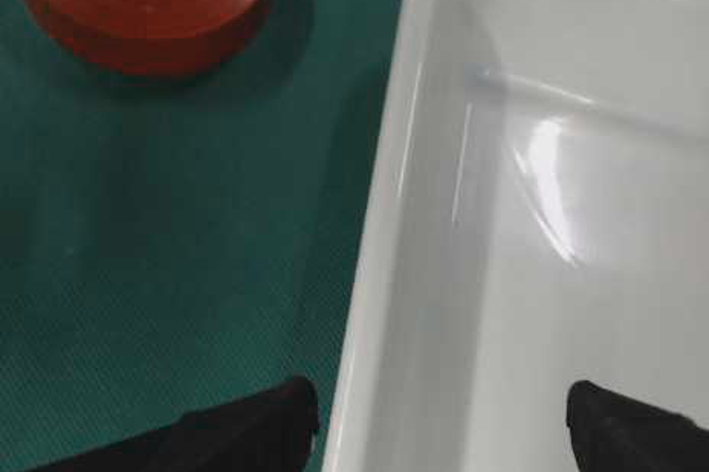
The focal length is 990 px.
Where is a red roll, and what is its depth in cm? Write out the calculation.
Location: (145, 19)
Opposite edges: (48, 32), (254, 32)
Span in pixels = 254 - 48 = 206 px
Actual span ~ 5.7 cm
Depth = focal length * actual span / span in pixels = 990 * 5.7 / 206 = 27.4 cm
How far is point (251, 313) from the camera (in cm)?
27.4
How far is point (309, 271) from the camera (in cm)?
28.1
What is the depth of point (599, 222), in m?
0.308
